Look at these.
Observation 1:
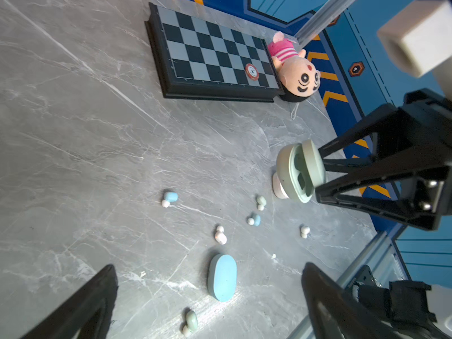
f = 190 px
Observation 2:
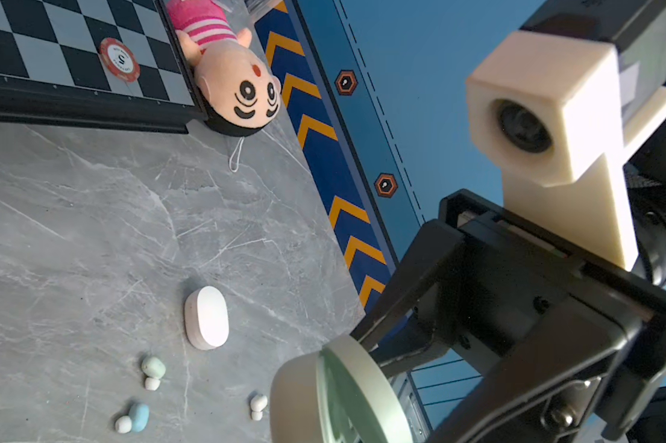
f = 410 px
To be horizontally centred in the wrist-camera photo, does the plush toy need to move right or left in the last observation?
right
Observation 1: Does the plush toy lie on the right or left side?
right
